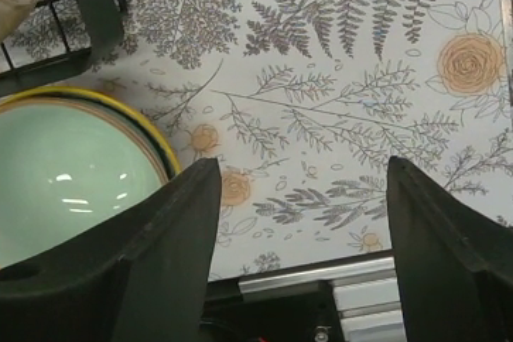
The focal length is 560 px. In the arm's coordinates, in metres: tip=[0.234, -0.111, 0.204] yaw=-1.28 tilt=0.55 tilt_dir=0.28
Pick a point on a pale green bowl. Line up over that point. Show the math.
Pale green bowl: at (41, 168)
Where the gripper would land: (305, 26)
Error right in the picture: about -0.151 m
Error up in the picture: about -0.074 m
Picture right, in the arm's axes = (cos(yaw), sin(yaw)) = (cos(-1.28), sin(-1.28)) = (0.287, -0.958)
Picture up, in the arm's axes = (-sin(yaw), cos(yaw)) = (0.958, 0.287)
Move = error right * picture right + error up * picture up = -0.151 * (0.287, -0.958) + (-0.074) * (0.958, 0.287) = (-0.114, 0.123) m
New position = tip + move = (0.234, -0.111) + (-0.114, 0.123) = (0.120, 0.012) m
Length of the move = sqrt((-0.114)^2 + 0.123^2) = 0.168 m
Already lined up (within 0.02 m)? 0.168 >= 0.02, so no
